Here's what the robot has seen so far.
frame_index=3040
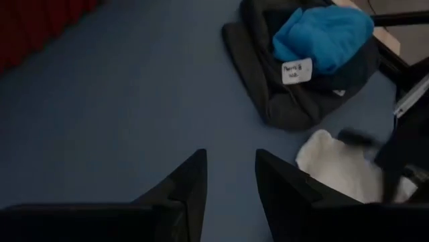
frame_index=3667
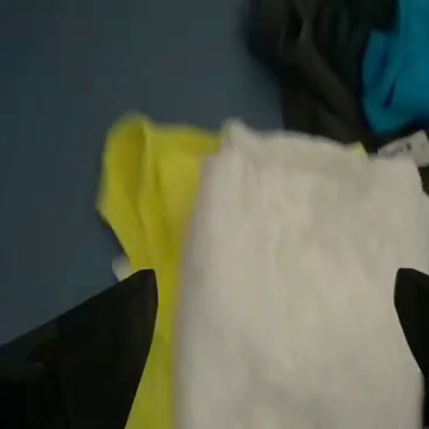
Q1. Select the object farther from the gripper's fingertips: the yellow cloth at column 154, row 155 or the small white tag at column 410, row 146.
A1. The small white tag

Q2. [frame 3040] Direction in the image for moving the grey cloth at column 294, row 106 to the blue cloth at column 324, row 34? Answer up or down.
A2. Up

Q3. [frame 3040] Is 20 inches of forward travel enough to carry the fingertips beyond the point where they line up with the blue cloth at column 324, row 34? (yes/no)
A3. Yes

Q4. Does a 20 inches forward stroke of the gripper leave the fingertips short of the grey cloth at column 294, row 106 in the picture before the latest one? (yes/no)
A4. No

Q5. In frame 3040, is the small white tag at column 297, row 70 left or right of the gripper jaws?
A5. Right

